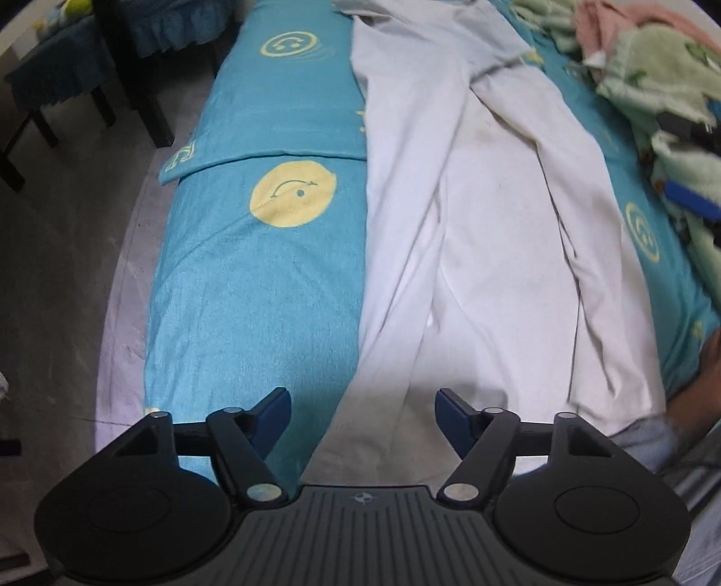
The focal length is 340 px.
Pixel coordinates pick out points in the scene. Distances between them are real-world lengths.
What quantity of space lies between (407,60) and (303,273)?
0.272 metres

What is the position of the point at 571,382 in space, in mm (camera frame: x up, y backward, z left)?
(-51, -214, -156)

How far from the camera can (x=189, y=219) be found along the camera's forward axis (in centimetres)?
25.3

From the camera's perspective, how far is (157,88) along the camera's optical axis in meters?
0.816

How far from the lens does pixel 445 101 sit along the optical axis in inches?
9.90

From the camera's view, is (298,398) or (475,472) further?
(298,398)

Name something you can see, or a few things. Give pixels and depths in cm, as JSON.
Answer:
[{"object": "dark table leg", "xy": [148, 113], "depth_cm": 62.3}, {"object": "teal bed sheet", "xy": [261, 279], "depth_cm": 22.3}]

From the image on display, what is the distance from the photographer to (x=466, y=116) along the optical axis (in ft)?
0.945

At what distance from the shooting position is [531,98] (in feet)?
0.955

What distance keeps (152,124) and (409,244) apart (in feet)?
2.871

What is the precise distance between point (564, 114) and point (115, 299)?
2.900 feet

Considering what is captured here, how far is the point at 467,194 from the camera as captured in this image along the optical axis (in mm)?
247

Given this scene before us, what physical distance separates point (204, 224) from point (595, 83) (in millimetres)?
697

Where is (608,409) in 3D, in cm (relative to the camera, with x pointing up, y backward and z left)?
(-7.3, -20.2, -19.0)

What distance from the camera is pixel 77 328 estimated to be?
1.924ft

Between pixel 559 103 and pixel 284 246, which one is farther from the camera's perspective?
pixel 559 103

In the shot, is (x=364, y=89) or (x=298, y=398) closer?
(x=298, y=398)

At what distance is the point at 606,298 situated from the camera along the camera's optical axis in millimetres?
223
